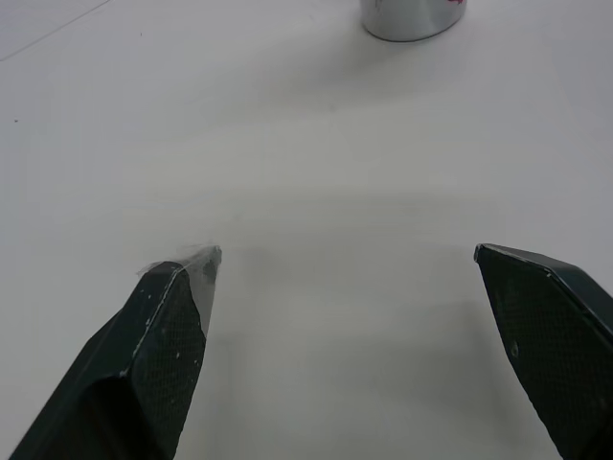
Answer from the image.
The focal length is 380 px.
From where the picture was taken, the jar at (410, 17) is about 166 millimeters away.
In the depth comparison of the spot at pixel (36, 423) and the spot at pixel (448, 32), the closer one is the spot at pixel (36, 423).
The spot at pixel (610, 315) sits 60 millimeters from the camera.
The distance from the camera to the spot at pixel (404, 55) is 172 millimeters.
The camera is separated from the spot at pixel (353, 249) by 121 millimeters.
